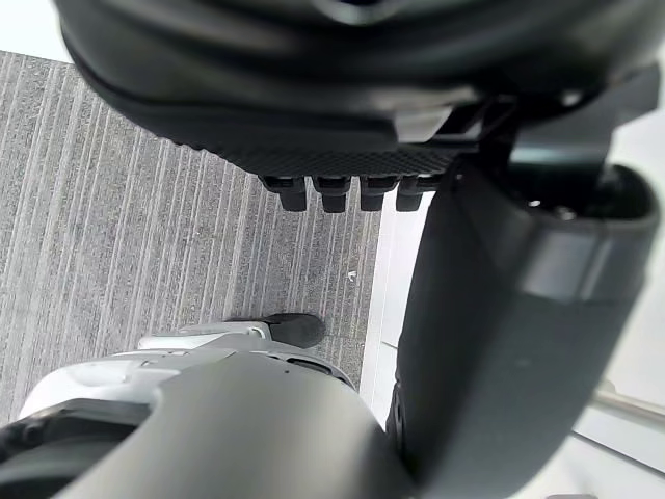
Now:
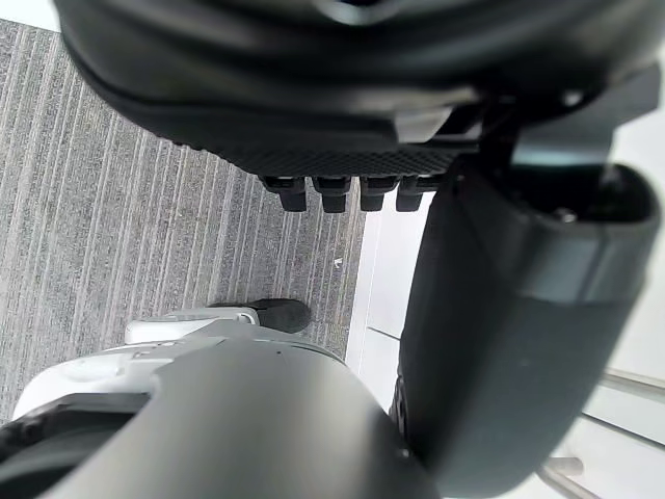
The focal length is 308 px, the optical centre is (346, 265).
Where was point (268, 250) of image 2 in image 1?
[282, 264]
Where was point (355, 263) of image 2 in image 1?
[370, 276]
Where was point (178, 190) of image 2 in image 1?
[195, 209]
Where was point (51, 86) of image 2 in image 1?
[79, 117]
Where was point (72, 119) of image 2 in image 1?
[98, 146]
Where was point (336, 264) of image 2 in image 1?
[349, 277]
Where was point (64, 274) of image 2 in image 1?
[90, 293]
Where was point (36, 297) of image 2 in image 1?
[64, 315]
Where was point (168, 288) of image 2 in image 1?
[186, 304]
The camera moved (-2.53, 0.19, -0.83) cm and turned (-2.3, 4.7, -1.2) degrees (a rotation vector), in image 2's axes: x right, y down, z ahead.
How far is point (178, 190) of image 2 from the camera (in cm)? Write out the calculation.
In image 1: (195, 209)
Lens distortion: small
Corrected for the turn = (195, 209) rotated by (2.3, -4.7, 1.2) degrees = (162, 190)
Parallax in x = 162 − 178 = -16 px
Pixels from centre = 162 − 346 = -184 px
Depth = (focal length × move right − pixels from centre × move ahead) ÷ parallax = (308 × (-2.53) − (-184) × (-0.83)) ÷ (-16) = (-779.24 − 152.72) ÷ (-16) = -931.96 ÷ (-16) = 58.2 cm
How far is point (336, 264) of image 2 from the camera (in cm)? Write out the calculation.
In image 1: (349, 277)
Lens distortion: small
Corrected for the turn = (349, 277) rotated by (2.3, -4.7, 1.2) degrees = (324, 264)
Parallax in x = 324 − 336 = -12 px
Pixels from centre = 324 − 346 = -22 px
Depth = (focal length × move right − pixels from centre × move ahead) ÷ parallax = (308 × (-2.53) − (-22) × (-0.83)) ÷ (-12) = (-779.24 − 18.26) ÷ (-12) = -797.5 ÷ (-12) = 66.5 cm
